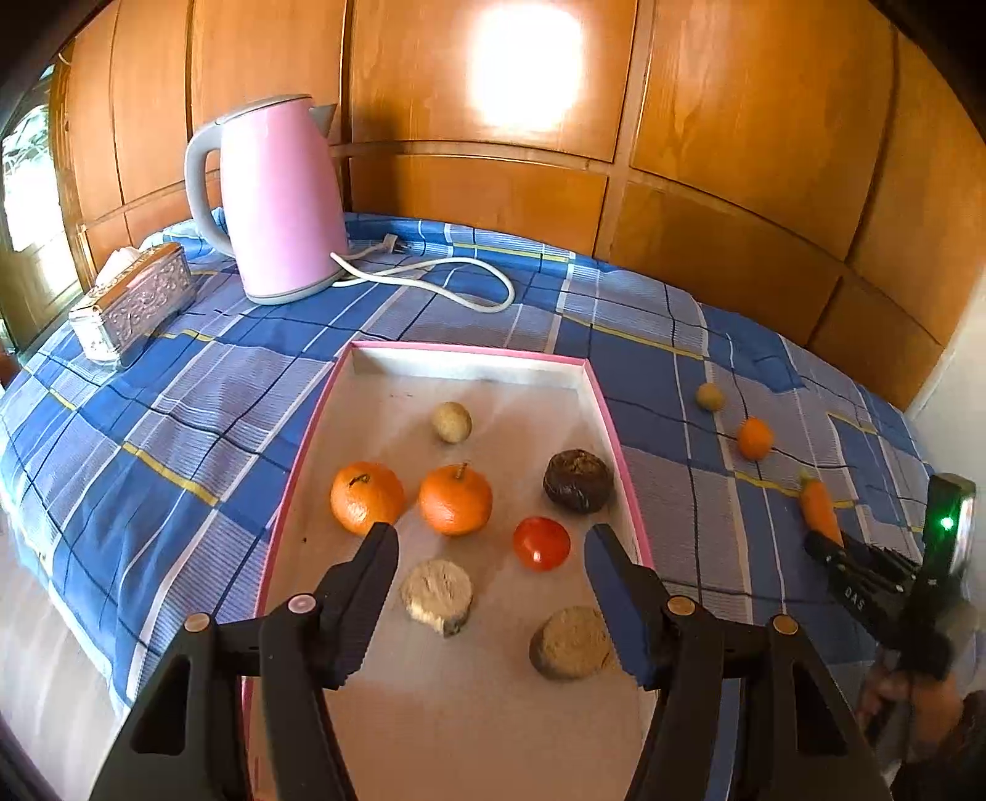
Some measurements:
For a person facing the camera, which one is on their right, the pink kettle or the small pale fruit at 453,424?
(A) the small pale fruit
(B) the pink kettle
(B) the pink kettle
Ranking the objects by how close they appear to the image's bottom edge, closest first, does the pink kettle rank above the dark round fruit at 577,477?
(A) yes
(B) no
(B) no
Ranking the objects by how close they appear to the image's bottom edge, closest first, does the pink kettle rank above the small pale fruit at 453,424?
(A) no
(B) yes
(A) no
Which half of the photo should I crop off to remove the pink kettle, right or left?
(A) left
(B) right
(A) left
